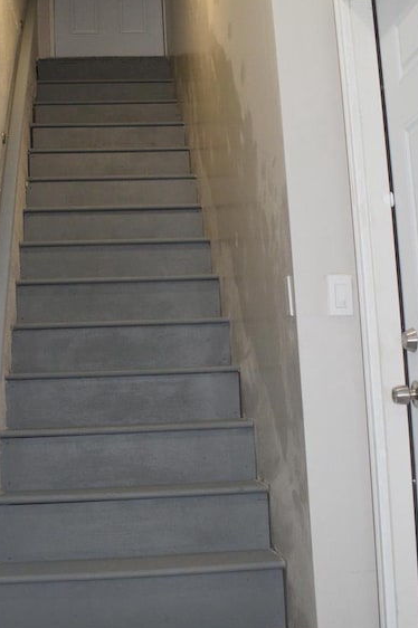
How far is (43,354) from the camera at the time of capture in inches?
121

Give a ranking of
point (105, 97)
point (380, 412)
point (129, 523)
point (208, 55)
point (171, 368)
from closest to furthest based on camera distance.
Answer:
point (380, 412) < point (129, 523) < point (171, 368) < point (208, 55) < point (105, 97)

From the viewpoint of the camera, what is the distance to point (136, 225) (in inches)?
148

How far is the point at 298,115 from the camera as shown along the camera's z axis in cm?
217

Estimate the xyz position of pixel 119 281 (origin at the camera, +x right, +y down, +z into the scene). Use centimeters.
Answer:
(-38, -14, 332)

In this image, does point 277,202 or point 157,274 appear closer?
point 277,202

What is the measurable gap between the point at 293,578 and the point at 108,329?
126cm

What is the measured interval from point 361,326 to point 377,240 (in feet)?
0.74

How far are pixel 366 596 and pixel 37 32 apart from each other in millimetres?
4786

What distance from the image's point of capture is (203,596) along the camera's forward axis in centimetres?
232

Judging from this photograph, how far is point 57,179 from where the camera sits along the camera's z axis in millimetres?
3946

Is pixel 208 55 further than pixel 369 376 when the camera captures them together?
Yes

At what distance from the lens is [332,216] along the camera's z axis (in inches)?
84.7

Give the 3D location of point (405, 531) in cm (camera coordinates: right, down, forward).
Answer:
(48, 54, 202)

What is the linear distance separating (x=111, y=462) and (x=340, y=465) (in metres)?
0.88

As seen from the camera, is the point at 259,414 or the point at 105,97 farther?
the point at 105,97

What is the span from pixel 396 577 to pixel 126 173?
9.02 ft

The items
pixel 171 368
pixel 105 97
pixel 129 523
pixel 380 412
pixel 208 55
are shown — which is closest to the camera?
pixel 380 412

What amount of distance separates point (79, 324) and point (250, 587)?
1223 mm

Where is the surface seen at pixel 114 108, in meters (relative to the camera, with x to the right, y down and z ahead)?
(-0.57, -1.24, 4.77)

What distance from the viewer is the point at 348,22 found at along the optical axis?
2.16m

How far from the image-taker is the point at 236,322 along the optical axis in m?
3.03

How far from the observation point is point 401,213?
2.05m
